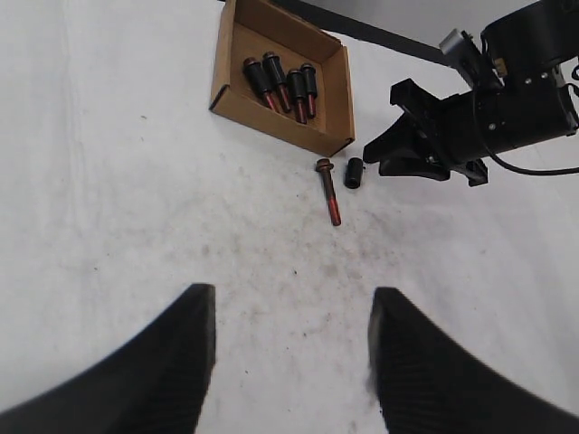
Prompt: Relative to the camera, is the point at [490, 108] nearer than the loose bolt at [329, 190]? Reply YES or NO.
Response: YES

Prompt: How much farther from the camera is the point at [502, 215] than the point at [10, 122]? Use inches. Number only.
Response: 12.4

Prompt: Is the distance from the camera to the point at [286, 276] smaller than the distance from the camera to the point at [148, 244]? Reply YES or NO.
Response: NO

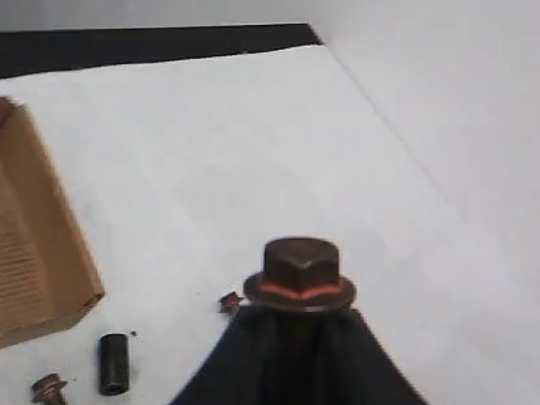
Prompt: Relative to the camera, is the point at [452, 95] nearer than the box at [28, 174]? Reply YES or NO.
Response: NO

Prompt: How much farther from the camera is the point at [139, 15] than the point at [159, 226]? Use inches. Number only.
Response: 21.7

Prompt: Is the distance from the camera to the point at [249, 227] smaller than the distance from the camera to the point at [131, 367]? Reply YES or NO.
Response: NO

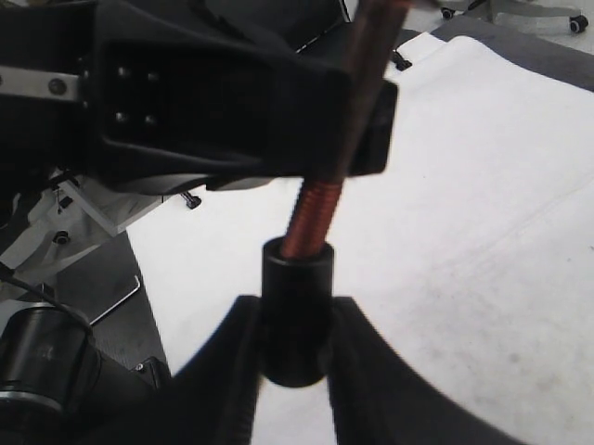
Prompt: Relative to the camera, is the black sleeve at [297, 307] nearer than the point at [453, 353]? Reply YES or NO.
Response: YES

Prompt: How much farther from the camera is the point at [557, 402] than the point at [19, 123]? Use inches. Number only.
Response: 9.1

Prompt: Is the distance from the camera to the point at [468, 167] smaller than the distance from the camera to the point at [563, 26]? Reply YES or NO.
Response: YES

